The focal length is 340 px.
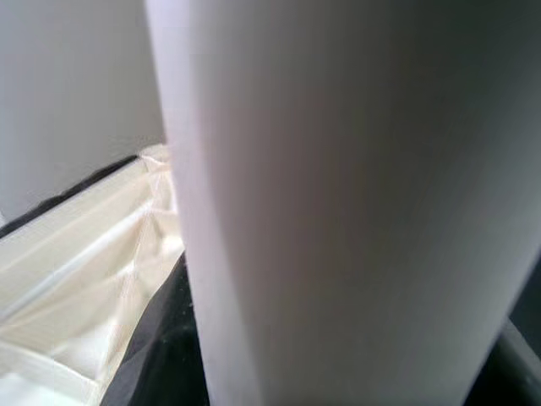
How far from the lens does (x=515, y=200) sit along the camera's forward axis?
47 mm

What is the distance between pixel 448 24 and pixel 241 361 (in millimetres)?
59

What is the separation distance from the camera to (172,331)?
6.2 cm

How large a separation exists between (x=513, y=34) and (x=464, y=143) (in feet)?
0.04

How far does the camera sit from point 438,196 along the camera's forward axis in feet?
0.15

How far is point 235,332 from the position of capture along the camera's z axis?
0.06m

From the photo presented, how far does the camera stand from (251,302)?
5.4cm

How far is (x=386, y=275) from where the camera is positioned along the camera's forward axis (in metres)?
0.05

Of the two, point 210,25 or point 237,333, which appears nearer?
point 210,25

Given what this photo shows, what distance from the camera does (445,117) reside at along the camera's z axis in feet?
0.14

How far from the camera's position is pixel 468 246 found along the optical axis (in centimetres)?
4.9

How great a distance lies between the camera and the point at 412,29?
1.51 inches

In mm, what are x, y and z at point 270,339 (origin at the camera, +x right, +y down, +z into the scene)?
(0, 23, 56)

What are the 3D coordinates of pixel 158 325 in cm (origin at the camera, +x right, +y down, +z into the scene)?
(-2.1, 2.3, 6.3)

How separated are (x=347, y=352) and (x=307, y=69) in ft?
0.14

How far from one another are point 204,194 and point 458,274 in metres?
0.04

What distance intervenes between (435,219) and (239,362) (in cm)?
4.1

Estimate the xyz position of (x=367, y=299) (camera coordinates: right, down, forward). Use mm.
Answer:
(14, 15, 51)

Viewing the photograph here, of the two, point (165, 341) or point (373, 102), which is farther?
point (165, 341)

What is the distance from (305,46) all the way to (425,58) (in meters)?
0.01
